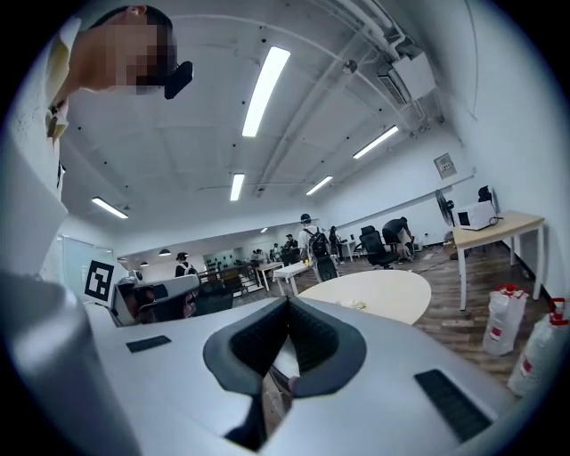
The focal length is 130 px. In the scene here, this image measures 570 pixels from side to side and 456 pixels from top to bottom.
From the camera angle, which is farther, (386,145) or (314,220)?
(314,220)

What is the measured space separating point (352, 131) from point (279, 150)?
2.21 metres

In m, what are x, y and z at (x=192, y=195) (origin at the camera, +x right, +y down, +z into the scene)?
(-3.833, -1.498, 4.707)

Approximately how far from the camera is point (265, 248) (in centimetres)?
744.8

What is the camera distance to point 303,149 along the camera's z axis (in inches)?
145.11

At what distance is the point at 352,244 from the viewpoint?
6296 millimetres

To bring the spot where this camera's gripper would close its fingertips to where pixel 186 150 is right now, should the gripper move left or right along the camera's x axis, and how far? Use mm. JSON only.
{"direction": "left", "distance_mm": 2621}

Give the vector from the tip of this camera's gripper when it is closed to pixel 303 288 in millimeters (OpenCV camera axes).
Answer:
(523, 1719, 3936)

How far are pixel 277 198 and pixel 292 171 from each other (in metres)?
1.99

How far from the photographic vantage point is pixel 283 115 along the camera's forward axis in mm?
2434

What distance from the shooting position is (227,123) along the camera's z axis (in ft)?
7.76

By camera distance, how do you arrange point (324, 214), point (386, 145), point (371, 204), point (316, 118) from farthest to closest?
point (324, 214) → point (371, 204) → point (386, 145) → point (316, 118)

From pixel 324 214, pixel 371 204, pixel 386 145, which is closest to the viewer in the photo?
pixel 386 145

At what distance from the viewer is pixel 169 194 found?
4196 mm

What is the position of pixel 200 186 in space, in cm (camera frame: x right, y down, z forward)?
(-317.5, -168.5, 431.0)

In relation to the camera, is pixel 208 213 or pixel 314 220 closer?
pixel 208 213

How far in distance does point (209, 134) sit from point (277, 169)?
2.29 m

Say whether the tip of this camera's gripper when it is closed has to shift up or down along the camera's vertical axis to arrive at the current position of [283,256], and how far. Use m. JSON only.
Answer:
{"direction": "down", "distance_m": 0.976}

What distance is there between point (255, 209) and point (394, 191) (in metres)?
5.73

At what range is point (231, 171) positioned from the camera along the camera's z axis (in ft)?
13.31

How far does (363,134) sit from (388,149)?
4.643 feet

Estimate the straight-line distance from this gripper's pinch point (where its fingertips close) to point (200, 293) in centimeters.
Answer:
205.9

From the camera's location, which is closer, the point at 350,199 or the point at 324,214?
the point at 350,199

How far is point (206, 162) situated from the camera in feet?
11.01

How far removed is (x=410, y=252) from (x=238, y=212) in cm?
640.0

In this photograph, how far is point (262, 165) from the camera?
4.15 meters

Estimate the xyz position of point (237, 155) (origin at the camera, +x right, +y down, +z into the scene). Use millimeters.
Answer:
(-1436, -2228, 3444)
